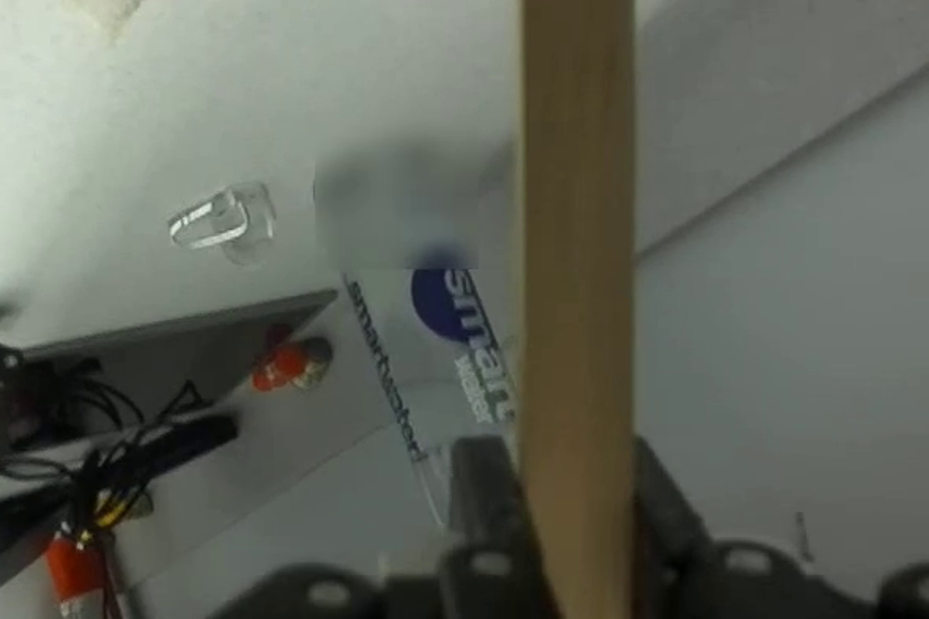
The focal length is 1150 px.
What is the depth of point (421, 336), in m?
0.731
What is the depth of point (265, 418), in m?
1.236
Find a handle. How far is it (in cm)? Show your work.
Position in the image: (573, 188)
Edge pixels: (521, 268), (632, 267)
Span in pixels = sqrt((632 - 521)^2 + (268 - 267)^2) = 111 px
Physical span: about 1.3 cm
Distance = focal length * physical span / span in pixels = 1150 * 1.3 / 111 = 13.5 cm
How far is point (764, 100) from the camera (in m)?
0.637
